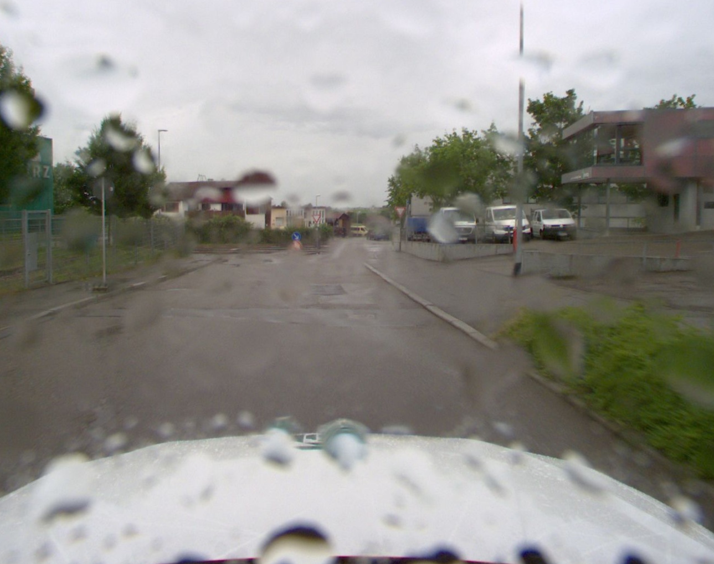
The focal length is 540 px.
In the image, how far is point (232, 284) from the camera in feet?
54.5

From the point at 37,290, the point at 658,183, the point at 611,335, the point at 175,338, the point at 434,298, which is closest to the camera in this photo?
the point at 611,335

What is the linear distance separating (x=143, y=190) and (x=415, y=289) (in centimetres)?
1935

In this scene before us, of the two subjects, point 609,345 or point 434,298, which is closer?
point 609,345

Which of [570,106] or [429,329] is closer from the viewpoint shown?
[429,329]

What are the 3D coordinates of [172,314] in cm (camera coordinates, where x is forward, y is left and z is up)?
(1029, 364, -62)

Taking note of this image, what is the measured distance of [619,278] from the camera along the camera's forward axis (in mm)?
13935

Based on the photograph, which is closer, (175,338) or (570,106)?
(175,338)

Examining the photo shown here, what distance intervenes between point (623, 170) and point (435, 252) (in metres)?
13.5

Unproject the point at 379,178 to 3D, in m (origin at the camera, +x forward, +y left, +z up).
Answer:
(39.40, -1.42, 7.56)

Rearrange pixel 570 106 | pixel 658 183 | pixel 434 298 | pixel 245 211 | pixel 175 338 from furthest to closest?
1. pixel 245 211
2. pixel 570 106
3. pixel 658 183
4. pixel 434 298
5. pixel 175 338

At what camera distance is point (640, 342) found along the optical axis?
506 cm

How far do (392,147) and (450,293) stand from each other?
92.6 ft

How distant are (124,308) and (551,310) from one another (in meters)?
8.33

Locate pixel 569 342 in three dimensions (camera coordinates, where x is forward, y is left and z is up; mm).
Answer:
(5863, -2152, -589)

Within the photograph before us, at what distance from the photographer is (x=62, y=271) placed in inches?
668

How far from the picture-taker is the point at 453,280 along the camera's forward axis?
632 inches

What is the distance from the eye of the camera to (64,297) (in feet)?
41.5

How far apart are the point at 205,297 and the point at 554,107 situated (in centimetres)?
3411

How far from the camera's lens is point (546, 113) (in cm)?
3930

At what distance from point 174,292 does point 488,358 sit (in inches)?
384

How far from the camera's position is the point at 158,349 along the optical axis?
694 centimetres

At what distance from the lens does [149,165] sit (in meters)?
27.5
